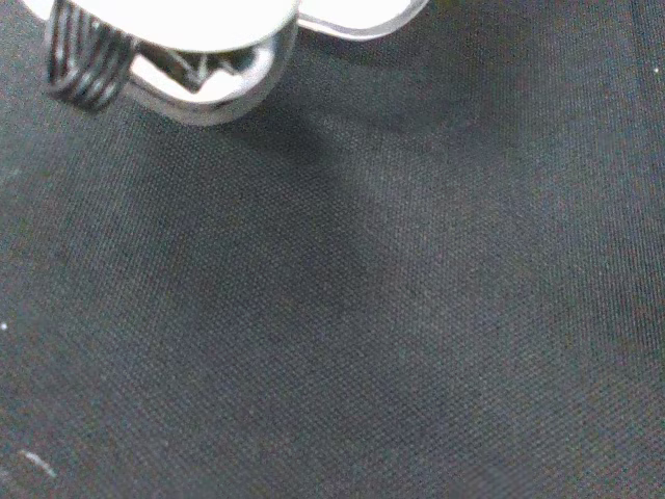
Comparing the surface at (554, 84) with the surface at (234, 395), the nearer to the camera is the surface at (234, 395).
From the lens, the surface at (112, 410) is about 93 millimetres away.
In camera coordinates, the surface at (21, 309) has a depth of 98 millimetres.
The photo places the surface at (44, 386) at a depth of 94 millimetres.
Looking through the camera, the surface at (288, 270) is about 107 millimetres away.
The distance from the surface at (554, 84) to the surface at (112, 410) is 106 millimetres.
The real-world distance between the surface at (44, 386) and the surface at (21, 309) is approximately 13 millimetres.
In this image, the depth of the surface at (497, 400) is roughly 100 millimetres.
